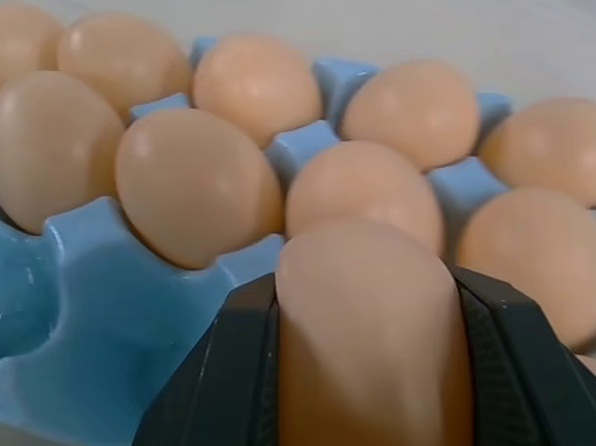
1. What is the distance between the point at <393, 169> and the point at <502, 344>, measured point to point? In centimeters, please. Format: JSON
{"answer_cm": 7.2}
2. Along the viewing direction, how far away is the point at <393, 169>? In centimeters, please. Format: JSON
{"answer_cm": 13.3}
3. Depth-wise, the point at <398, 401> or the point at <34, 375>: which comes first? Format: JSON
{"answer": "point at <398, 401>"}
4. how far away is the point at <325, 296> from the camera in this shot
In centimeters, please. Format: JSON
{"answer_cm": 7.8}
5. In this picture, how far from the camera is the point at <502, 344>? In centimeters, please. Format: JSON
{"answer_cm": 6.6}
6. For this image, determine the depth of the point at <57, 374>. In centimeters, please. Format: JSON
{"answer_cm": 11.4}
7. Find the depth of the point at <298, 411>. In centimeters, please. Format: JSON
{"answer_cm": 7.3}
